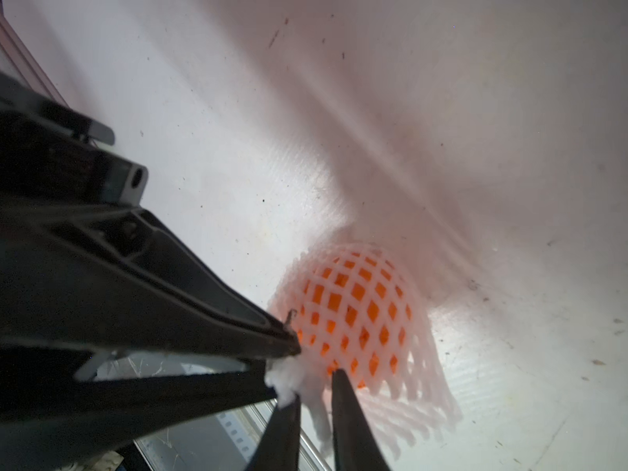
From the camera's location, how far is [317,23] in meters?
0.136

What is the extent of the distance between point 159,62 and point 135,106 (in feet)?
0.180

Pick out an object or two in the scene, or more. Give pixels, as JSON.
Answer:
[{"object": "foam nets", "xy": [419, 378]}]

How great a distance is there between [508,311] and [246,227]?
17.2 cm

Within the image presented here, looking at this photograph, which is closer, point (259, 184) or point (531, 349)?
point (531, 349)

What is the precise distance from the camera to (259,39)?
6.13 inches

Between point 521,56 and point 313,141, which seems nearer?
point 521,56

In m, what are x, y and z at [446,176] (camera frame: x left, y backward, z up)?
(-0.063, -0.124, 0.026)

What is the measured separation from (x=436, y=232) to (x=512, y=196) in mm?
35

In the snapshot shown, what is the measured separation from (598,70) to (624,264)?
69 millimetres

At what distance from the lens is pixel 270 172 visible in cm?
17.9

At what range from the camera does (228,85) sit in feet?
0.579

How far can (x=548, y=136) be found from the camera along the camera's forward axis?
0.101 m

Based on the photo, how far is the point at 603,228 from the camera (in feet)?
0.329

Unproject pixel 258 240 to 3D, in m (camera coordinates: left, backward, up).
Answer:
(0.043, -0.203, -0.003)

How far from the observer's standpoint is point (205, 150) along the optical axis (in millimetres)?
206

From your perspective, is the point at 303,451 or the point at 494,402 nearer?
the point at 494,402

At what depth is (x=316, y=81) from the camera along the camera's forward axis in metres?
0.145
